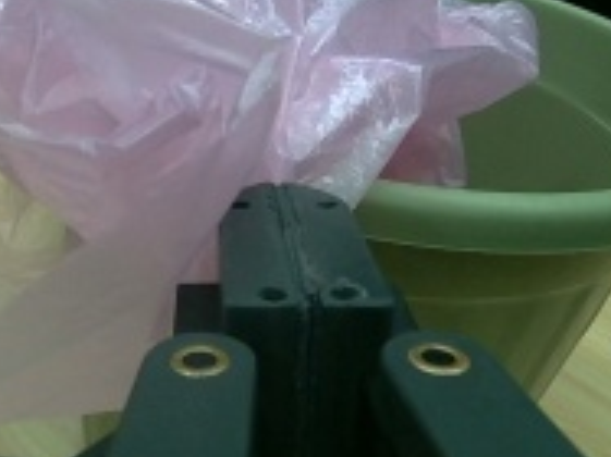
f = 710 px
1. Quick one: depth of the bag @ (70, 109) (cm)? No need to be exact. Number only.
12
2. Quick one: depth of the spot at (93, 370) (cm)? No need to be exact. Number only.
13
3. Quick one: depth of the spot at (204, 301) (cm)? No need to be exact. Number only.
9
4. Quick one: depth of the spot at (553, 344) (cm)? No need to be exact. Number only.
19
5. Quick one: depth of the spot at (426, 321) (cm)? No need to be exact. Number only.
17
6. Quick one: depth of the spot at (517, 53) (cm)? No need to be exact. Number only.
16
